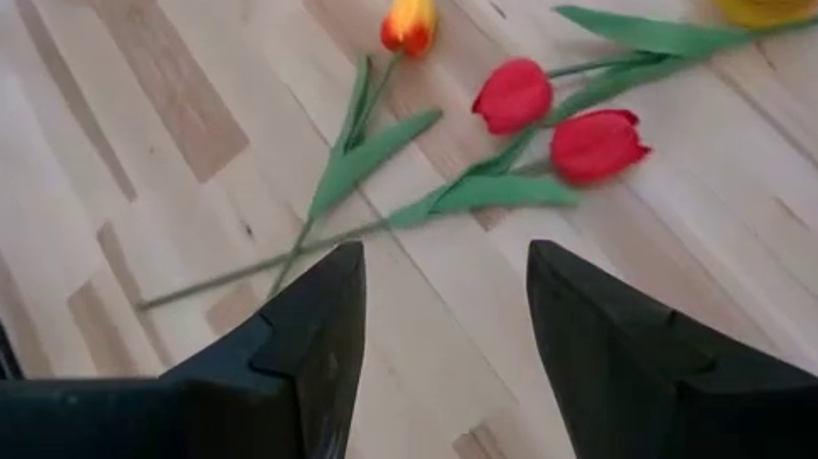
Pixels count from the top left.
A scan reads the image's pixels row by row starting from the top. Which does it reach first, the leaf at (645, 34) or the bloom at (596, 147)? The leaf
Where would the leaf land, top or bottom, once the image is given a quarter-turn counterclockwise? Top
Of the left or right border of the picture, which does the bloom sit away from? Left
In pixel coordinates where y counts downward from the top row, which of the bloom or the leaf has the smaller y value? The leaf
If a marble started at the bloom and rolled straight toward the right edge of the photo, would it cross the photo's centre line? No
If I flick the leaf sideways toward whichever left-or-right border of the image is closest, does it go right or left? Right
